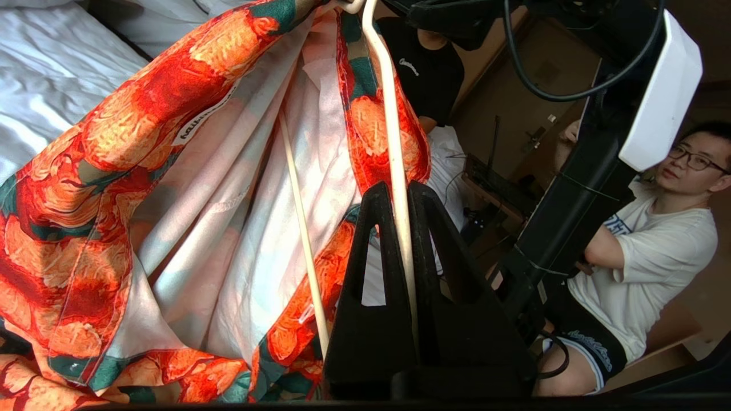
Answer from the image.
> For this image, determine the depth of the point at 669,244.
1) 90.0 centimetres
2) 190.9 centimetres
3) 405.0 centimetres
1
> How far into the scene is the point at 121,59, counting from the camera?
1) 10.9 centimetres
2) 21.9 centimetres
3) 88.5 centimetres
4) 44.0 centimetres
3
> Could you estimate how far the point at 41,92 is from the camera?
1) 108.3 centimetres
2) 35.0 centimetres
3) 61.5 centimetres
3
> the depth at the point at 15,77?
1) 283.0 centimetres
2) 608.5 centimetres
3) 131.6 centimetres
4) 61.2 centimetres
4
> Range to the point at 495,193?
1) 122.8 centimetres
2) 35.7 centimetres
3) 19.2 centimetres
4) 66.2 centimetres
1
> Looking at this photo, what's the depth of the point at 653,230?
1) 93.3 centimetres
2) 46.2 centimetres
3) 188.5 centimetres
1
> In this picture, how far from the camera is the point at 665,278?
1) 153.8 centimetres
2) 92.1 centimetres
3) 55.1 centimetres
2
